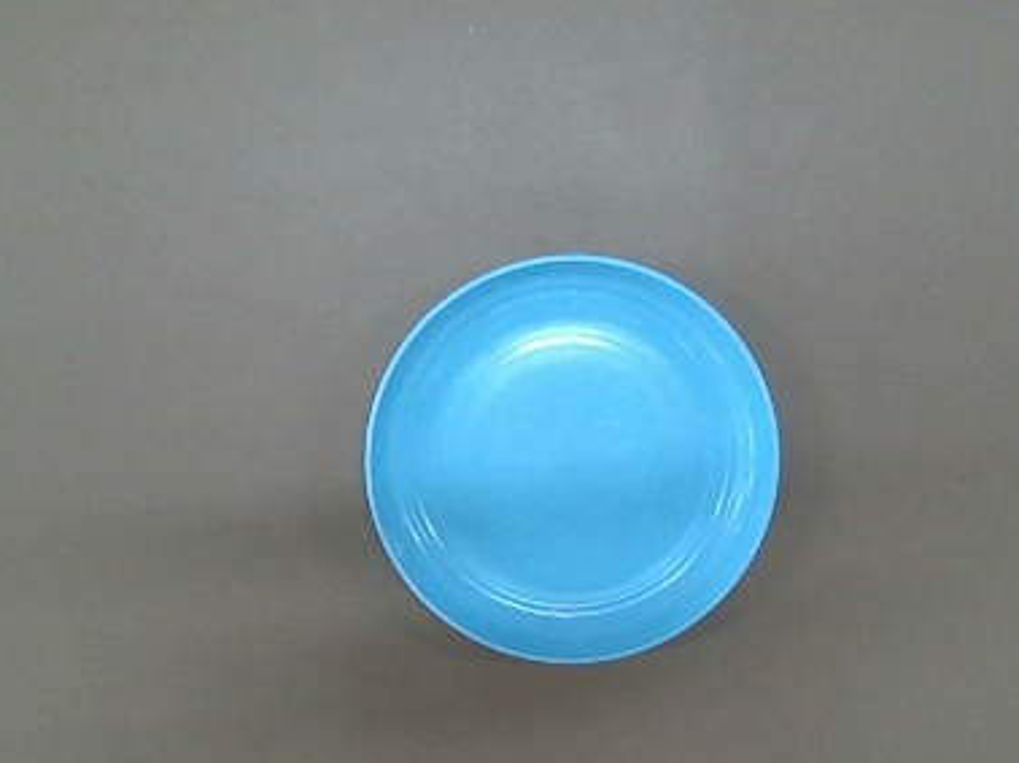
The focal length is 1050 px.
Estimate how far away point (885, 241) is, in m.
0.51
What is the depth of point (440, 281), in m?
0.51
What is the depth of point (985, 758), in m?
0.55
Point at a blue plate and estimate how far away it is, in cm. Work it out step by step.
Position in the image: (572, 440)
Endpoints: (367, 459), (777, 459)
Size in pixels = 777 - 367 = 410 px
True size ≈ 19.5 cm
Distance from the camera = focal length × true size / size in pixels = 1050 × 19.5 / 410 = 49.9 cm
